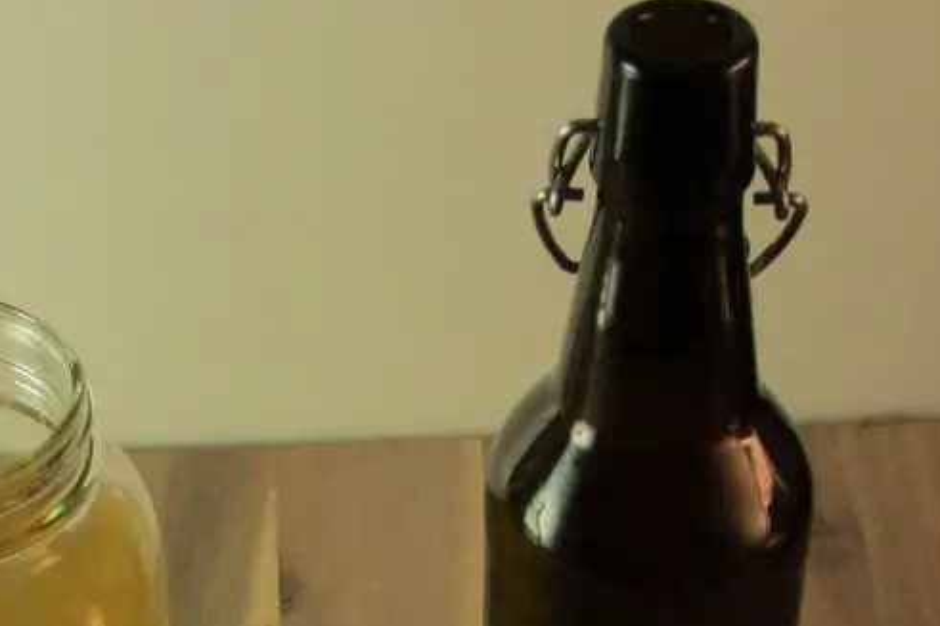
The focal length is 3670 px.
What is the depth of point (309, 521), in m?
1.16
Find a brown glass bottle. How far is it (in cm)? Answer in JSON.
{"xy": [646, 573], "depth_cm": 87.9}
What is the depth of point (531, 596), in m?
0.90
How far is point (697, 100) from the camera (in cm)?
81.0
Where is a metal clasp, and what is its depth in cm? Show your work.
Pixel: (584, 142)
Endpoints: (531, 196), (808, 201)
Span in pixels = √((808 - 531)² + (201 - 196)²) = 277 px
Physical span ≈ 6.5 cm
Distance = focal length · physical span / span in pixels = 3670 · 6.5 / 277 = 86.1 cm
